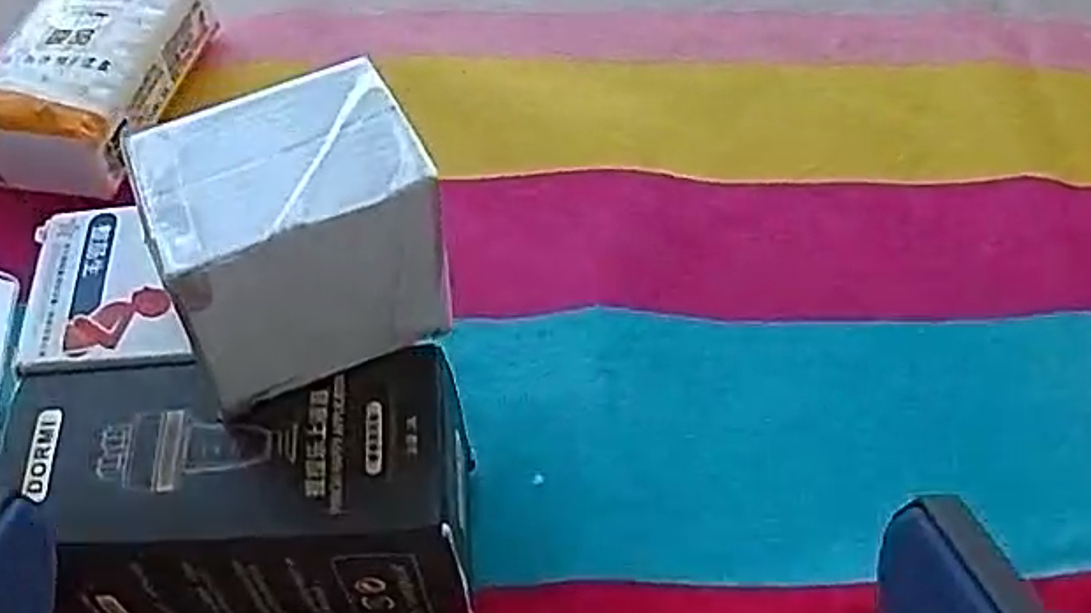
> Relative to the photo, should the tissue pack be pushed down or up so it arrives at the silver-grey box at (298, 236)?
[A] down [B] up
[A]
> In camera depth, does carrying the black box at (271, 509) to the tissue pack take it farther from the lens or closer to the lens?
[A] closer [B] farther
[B]
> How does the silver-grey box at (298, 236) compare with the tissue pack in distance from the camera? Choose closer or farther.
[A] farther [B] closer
[B]
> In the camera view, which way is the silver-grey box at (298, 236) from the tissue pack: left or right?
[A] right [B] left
[A]
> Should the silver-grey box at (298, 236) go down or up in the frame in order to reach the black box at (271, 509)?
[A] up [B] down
[B]
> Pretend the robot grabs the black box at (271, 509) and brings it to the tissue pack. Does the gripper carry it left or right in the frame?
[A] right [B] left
[B]
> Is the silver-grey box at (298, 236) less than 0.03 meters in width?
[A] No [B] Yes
[A]
